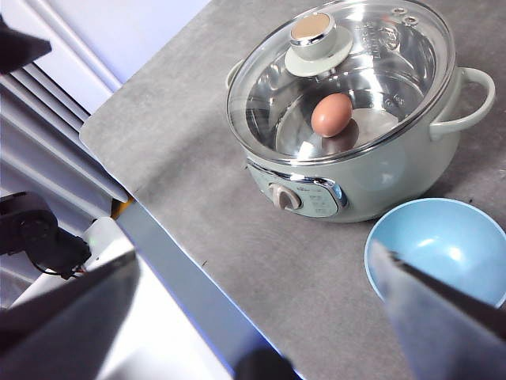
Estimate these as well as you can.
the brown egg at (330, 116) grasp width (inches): 2
